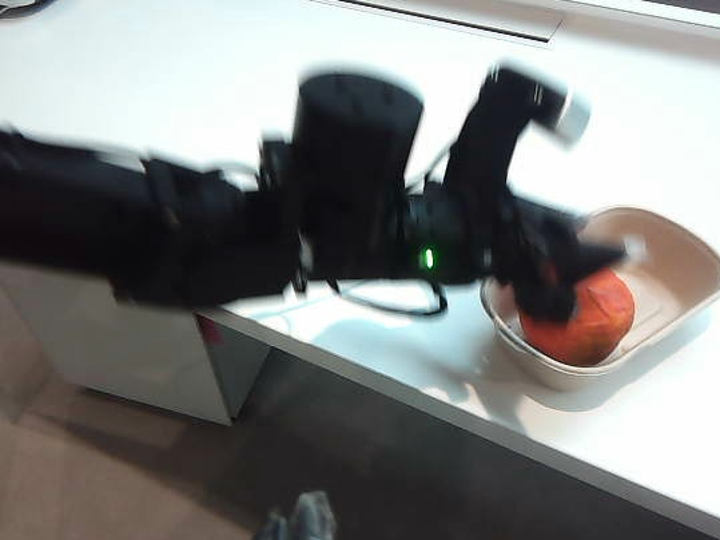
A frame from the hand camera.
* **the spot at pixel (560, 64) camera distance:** 761 millimetres.
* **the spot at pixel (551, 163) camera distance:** 625 millimetres.
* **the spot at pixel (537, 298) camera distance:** 367 millimetres.
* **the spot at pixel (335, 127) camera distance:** 270 millimetres.
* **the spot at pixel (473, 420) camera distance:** 431 millimetres.
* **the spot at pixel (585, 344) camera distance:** 410 millimetres.
